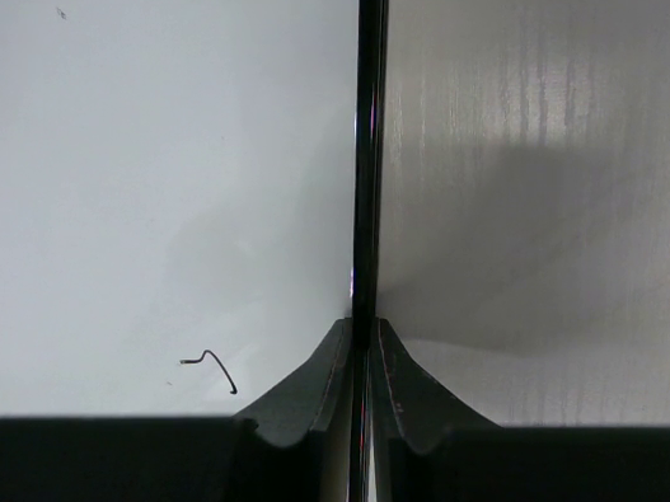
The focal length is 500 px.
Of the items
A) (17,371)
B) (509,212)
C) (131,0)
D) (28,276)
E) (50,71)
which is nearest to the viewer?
(509,212)

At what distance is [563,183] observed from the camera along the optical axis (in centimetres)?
11.2

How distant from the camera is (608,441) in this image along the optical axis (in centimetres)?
3.1

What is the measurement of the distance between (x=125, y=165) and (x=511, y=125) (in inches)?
5.30

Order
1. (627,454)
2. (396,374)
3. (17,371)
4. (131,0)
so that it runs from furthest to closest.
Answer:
(17,371) > (131,0) > (396,374) > (627,454)

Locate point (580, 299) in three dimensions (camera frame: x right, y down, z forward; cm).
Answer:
(6.0, 1.2, 11.6)

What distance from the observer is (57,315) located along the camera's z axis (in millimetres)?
237

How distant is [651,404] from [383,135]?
0.308 feet

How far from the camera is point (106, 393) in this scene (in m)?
0.235

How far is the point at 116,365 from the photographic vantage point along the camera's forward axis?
22.4 cm

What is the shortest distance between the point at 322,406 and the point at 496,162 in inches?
2.85

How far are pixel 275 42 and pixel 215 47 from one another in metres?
0.022

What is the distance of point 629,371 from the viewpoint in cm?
11.5

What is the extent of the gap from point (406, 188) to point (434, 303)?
0.032m

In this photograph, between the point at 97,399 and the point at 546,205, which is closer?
the point at 546,205

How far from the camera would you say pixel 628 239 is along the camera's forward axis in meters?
0.108

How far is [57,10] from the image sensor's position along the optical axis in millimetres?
181

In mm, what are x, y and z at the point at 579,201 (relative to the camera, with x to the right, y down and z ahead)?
(56, -11, 112)

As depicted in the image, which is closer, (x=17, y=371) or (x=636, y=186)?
(x=636, y=186)

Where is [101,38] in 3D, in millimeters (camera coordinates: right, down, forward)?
(-78, -71, 174)

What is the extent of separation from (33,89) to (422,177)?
16.0 cm

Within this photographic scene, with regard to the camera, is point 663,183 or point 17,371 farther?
point 17,371

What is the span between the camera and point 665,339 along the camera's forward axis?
0.110 m
